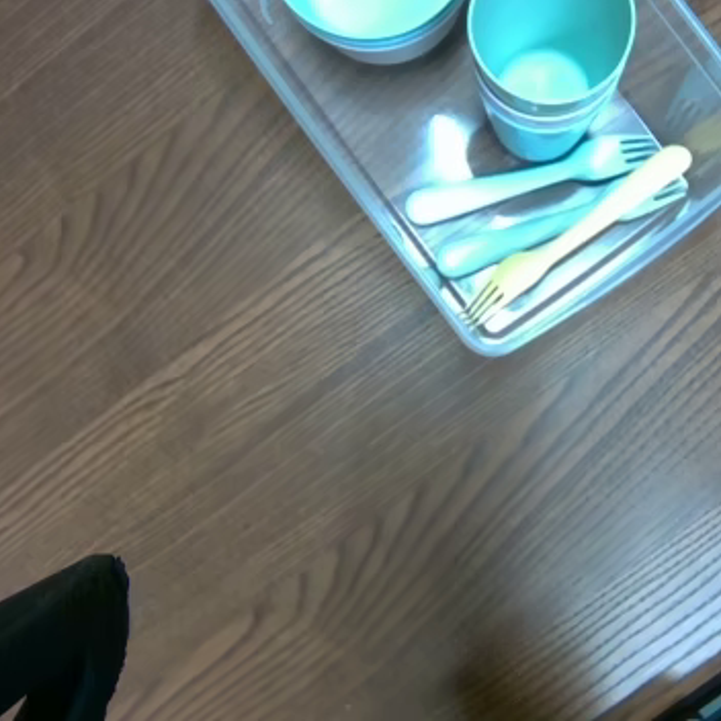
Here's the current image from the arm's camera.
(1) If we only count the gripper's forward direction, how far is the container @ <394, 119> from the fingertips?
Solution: I'd say 0.380 m.
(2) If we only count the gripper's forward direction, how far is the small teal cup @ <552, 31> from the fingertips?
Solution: I'd say 0.327 m.
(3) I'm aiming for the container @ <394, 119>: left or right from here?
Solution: Looks like left.
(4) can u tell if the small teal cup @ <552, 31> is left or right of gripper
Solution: That's right.
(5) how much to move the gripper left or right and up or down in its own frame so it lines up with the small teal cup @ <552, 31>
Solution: Go 0.051 m right and 0.071 m up.
